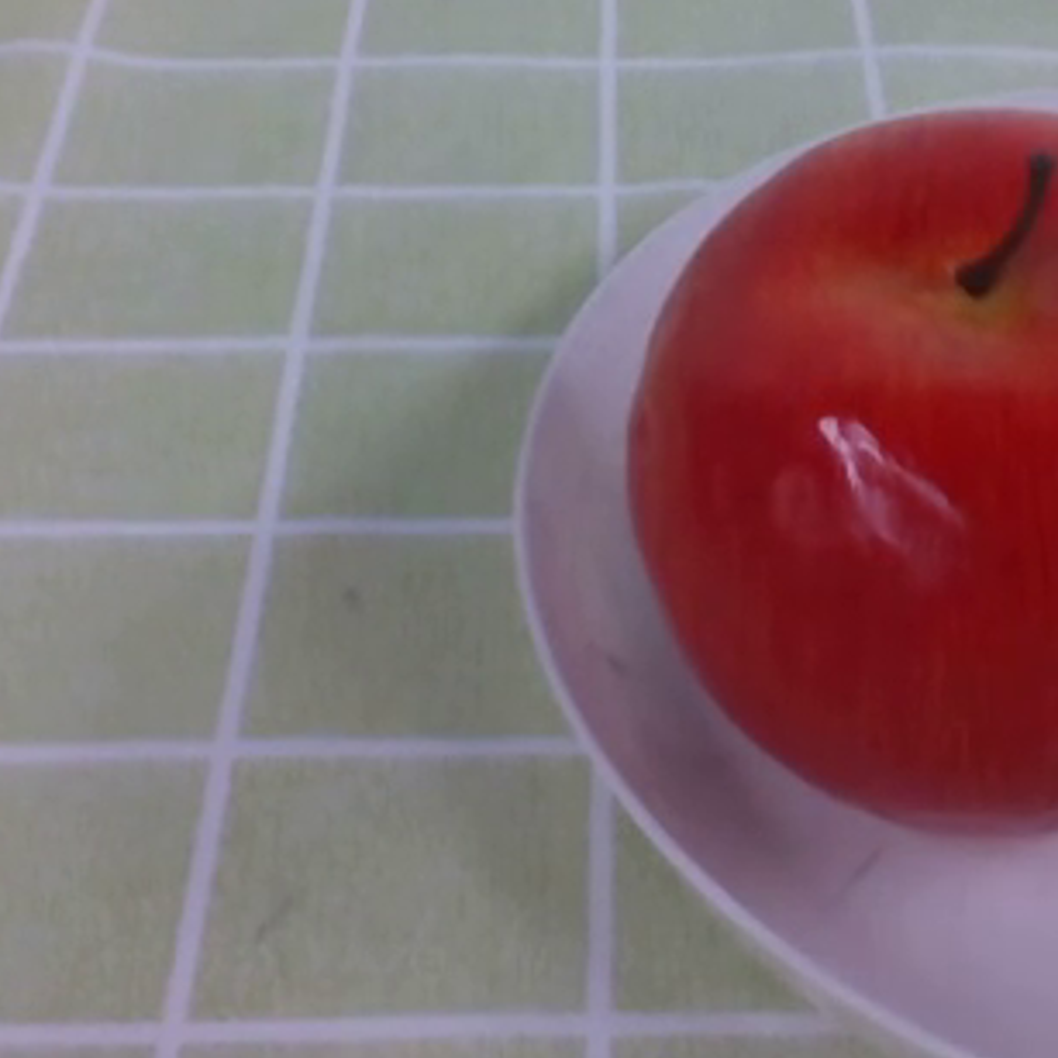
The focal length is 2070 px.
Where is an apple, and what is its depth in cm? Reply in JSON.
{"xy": [997, 439], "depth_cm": 20.7}
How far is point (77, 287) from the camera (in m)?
0.34
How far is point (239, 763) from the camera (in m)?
0.27
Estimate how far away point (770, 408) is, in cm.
21.4
